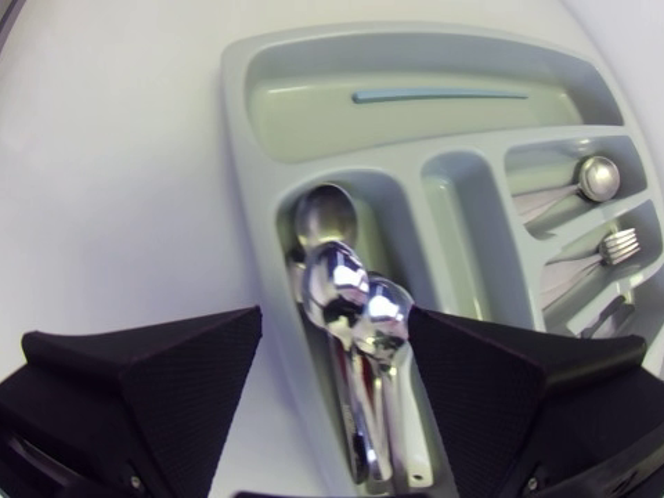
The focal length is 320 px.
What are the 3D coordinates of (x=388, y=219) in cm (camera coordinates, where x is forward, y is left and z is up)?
(14.6, -2.6, 1.4)

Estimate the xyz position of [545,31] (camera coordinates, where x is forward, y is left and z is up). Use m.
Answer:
(0.279, -0.296, 0.297)

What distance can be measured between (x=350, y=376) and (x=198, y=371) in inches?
3.36

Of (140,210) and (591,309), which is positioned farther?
(591,309)

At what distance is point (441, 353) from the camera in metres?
0.085

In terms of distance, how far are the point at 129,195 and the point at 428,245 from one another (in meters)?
0.154

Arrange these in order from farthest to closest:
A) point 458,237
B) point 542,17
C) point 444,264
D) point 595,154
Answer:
point 542,17
point 595,154
point 458,237
point 444,264

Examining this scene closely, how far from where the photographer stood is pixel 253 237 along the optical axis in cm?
12.3

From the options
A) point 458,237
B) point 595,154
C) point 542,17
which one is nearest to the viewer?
point 458,237

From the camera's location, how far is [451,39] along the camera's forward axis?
159 mm

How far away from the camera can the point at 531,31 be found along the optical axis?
0.266 meters

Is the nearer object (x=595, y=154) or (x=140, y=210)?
(x=140, y=210)

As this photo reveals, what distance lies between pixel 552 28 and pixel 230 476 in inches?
23.93

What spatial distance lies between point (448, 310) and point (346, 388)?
2.32 inches

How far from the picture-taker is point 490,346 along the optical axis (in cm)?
6.2

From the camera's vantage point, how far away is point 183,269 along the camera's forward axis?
0.145m

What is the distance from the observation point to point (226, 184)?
15.6cm

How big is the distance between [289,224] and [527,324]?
0.127 metres

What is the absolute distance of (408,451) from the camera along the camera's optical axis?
140 mm

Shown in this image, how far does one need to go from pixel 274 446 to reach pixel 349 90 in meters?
0.211

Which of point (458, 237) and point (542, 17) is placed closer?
point (458, 237)

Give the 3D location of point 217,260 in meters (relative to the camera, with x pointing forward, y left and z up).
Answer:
(0.149, 0.057, -0.006)

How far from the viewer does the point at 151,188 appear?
0.482 ft
